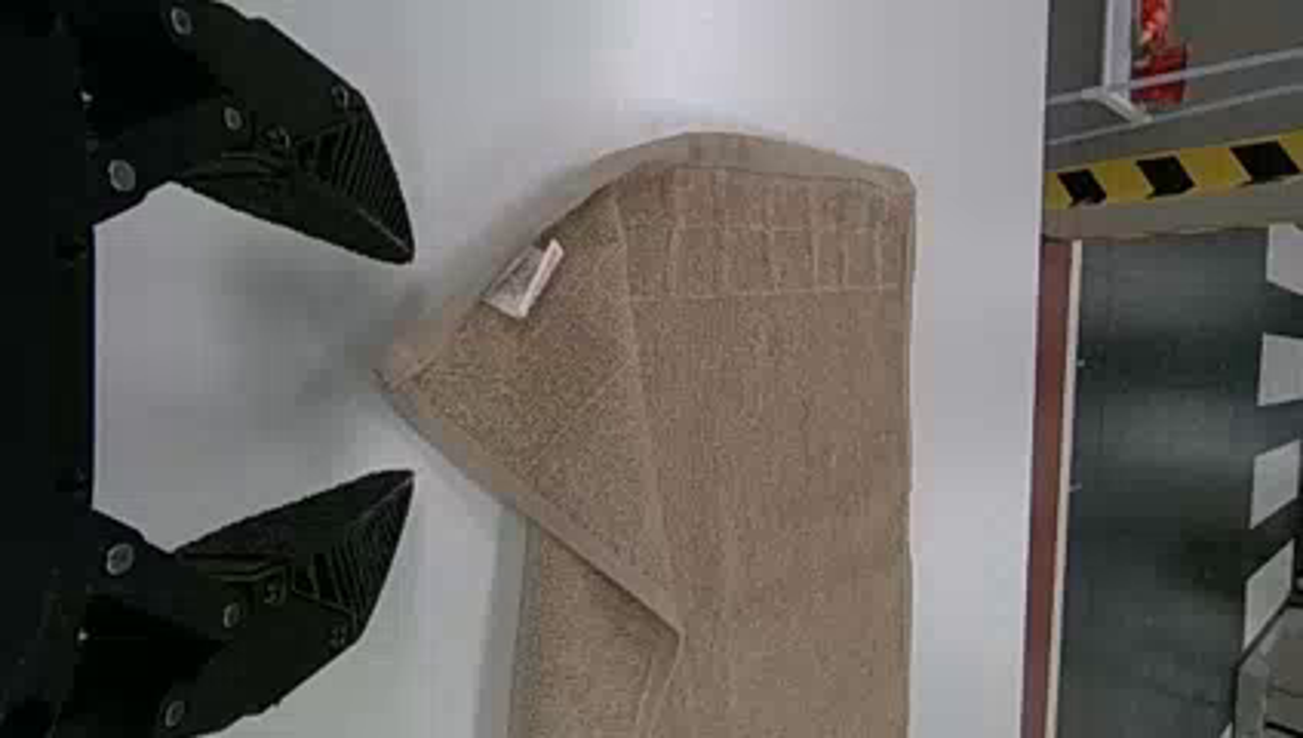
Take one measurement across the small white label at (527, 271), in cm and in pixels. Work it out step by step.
True size ≈ 3.2 cm
Endpoints: (500, 313), (548, 241)
Apparent size = √((548 - 500)² + (313 - 241)²) = 87 px
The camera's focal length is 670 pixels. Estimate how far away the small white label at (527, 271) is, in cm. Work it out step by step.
Distance from the camera = focal length × true size / apparent size = 670 × 3.2 / 87 = 24.6 cm
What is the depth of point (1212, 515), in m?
4.20
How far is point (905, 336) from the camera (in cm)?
39.0
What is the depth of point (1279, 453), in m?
5.51
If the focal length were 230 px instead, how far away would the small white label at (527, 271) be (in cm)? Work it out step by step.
Distance from the camera = focal length × true size / apparent size = 230 × 3.2 / 87 = 8.5 cm
